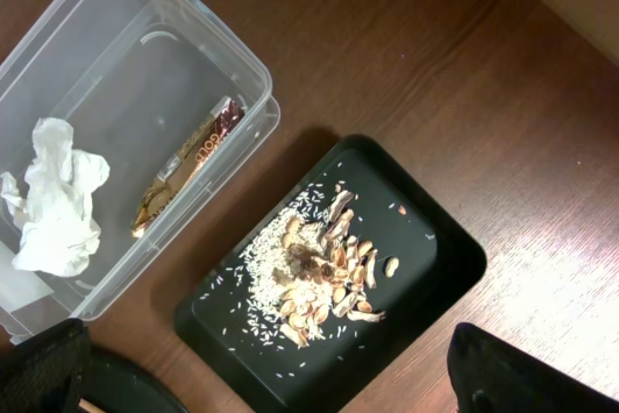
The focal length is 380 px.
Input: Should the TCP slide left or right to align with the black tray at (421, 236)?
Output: The black tray at (421, 236) is positioned to the gripper's right.
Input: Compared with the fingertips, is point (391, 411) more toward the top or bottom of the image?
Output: Point (391, 411) is closer to the bottom edge than the fingertips.
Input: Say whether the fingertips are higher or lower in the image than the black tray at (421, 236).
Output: The fingertips are lower in the image.
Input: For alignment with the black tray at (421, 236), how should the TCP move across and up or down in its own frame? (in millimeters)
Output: The in-plane displacement from the gripper axis to the black tray at (421, 236) amounts to 160 millimeters to the right and 125 millimeters down.
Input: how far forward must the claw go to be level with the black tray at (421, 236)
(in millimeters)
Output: The fingertips would draw level with the black tray at (421, 236) after a forward move of 272 millimeters.
